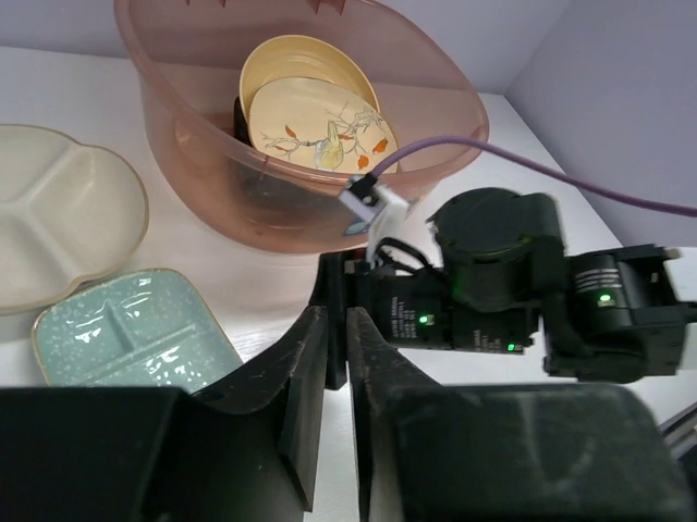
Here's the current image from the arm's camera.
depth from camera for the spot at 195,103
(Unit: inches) 22.2 in
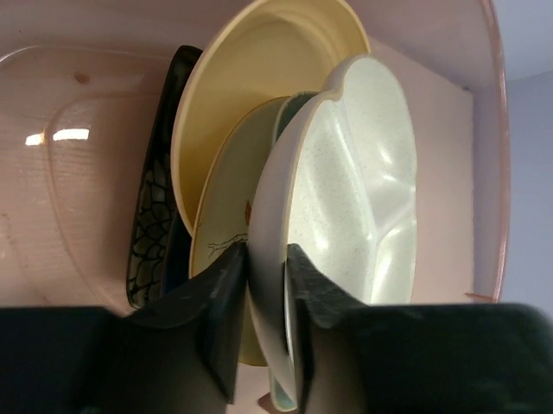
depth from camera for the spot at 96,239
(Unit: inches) 8.8 in
